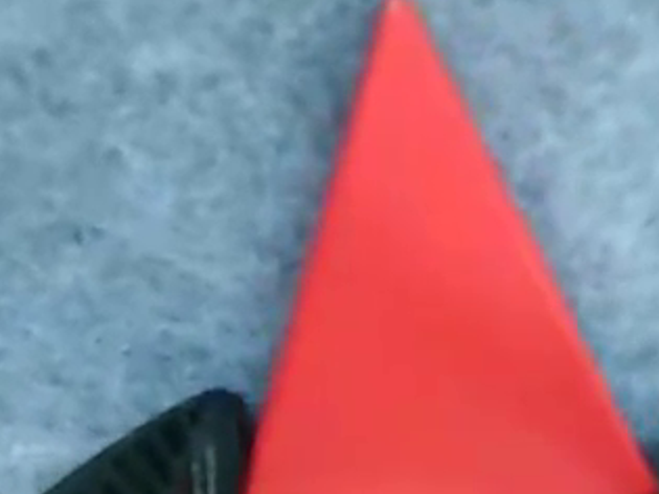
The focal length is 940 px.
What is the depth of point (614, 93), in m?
0.099
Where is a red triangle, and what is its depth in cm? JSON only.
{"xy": [446, 451], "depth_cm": 10.7}
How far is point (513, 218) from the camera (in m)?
0.099
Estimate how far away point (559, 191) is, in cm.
10.3
